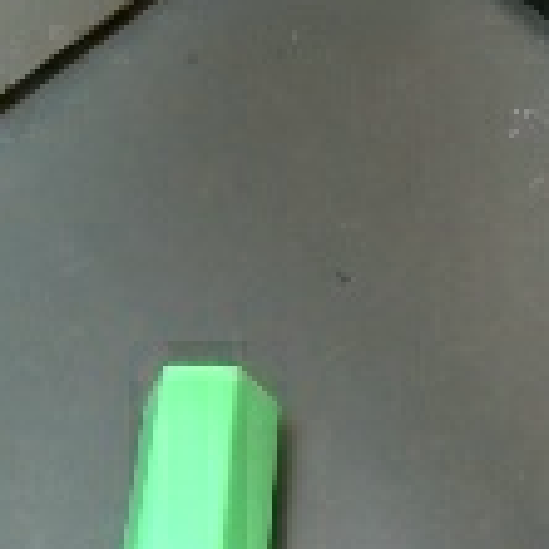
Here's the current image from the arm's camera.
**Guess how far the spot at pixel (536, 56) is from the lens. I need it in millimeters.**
314 millimeters

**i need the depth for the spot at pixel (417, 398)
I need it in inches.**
10.0 inches

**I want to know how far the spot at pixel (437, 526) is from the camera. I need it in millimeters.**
235 millimeters

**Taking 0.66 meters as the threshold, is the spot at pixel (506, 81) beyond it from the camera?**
no

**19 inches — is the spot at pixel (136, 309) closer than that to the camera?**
yes

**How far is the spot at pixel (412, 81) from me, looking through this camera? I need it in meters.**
0.316 meters

